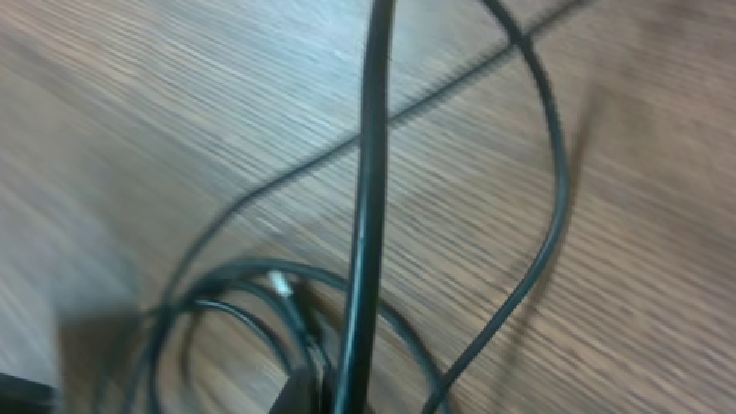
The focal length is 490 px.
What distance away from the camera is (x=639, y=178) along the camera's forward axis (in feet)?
0.488

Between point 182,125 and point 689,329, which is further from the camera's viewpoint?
point 182,125

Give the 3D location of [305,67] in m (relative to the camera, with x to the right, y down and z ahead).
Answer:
(-0.025, -0.056, 0.196)

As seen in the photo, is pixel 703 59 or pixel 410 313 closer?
pixel 703 59

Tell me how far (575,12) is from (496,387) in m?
0.120

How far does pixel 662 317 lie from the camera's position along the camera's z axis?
145mm

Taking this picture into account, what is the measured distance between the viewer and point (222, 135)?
0.694 feet

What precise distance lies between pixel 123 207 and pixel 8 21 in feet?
0.528

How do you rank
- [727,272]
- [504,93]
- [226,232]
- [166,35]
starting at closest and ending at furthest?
[727,272]
[504,93]
[226,232]
[166,35]

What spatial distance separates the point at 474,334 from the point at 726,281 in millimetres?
70

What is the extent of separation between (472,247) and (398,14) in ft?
0.289

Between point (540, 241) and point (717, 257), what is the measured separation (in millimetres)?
44

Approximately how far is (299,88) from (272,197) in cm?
4.6

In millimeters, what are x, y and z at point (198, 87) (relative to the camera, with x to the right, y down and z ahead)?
(-78, -55, 219)

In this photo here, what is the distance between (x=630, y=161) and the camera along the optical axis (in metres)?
0.150

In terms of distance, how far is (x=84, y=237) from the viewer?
0.247 m

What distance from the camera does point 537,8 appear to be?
0.531ft

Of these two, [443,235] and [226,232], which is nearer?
[443,235]

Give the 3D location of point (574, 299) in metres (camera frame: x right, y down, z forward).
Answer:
(0.062, 0.028, 0.154)

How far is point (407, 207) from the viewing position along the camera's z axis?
17.6 cm

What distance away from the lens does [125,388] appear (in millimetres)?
230

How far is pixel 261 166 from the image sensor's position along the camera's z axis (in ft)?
0.665

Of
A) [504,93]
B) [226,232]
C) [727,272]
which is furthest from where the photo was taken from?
[226,232]
